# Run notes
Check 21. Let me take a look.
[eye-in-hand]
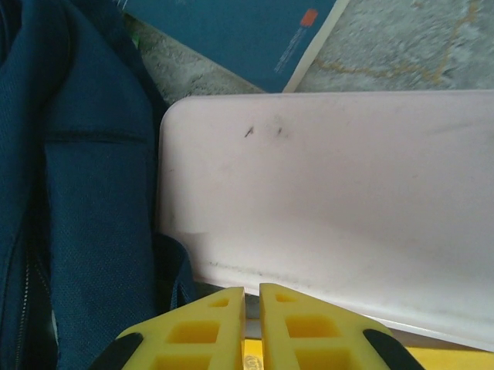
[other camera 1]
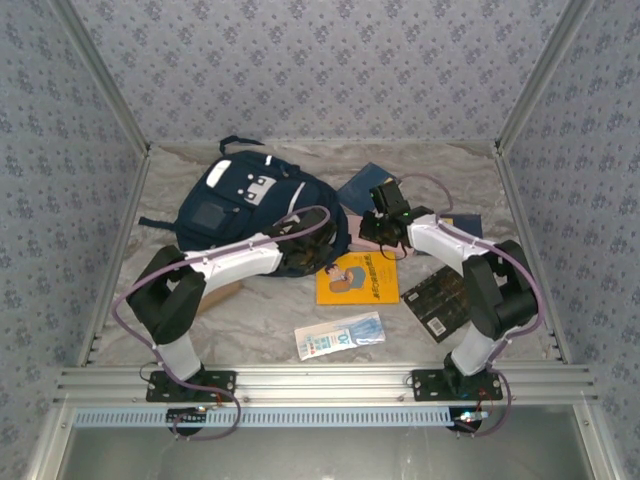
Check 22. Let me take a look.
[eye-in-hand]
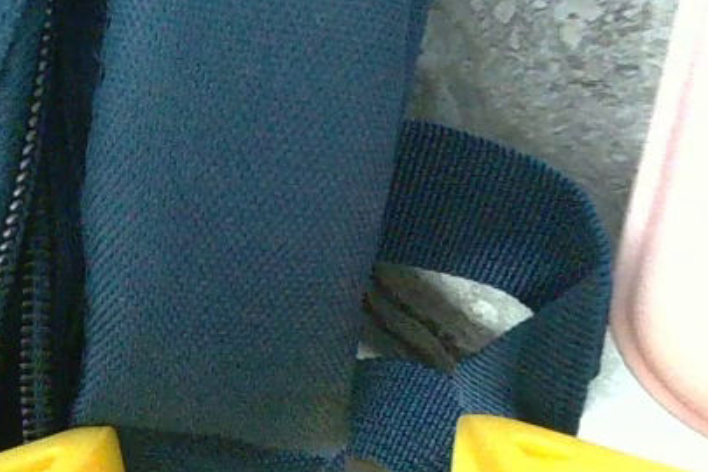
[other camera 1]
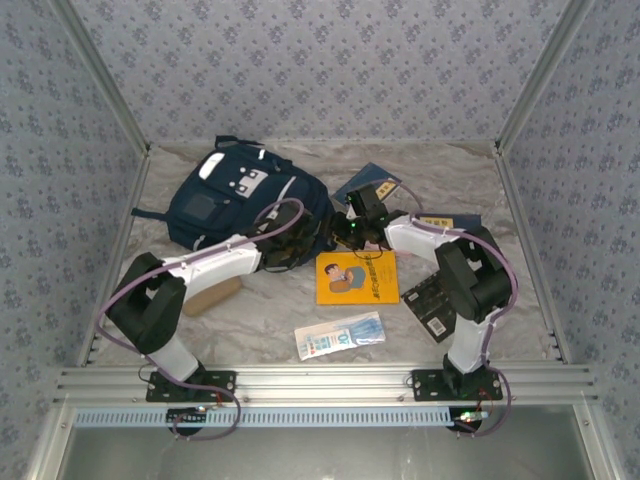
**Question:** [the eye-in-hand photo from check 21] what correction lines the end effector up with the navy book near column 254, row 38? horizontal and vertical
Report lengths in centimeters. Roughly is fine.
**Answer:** Right: 0 centimetres, up: 7 centimetres

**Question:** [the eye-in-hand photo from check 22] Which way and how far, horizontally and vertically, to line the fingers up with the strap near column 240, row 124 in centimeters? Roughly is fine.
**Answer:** Left: 1 centimetre, up: 5 centimetres

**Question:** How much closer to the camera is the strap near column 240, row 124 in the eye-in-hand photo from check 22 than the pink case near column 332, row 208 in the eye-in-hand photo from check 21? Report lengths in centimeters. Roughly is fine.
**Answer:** 4 centimetres

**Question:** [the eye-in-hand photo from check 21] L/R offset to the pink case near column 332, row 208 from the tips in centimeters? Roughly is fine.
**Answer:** Right: 3 centimetres

